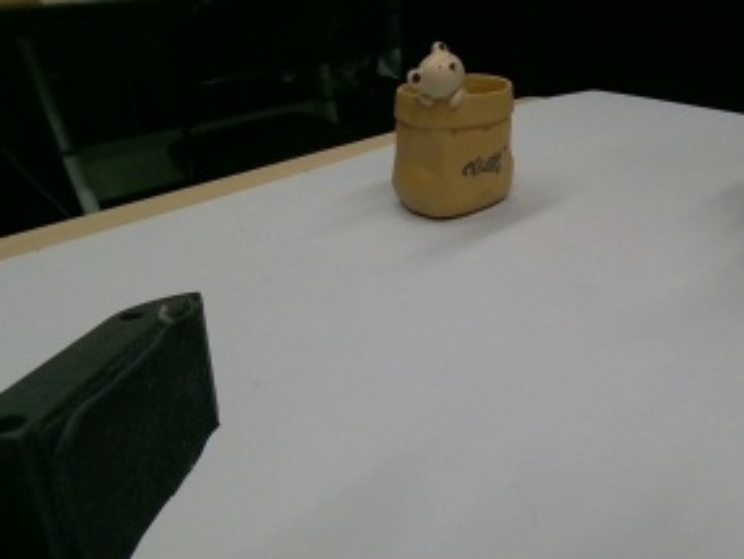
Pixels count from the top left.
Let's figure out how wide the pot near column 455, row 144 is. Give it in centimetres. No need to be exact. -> 8
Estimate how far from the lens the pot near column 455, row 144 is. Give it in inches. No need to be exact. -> 14
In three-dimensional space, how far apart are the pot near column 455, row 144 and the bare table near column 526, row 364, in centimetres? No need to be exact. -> 17
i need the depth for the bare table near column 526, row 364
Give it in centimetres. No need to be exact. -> 25
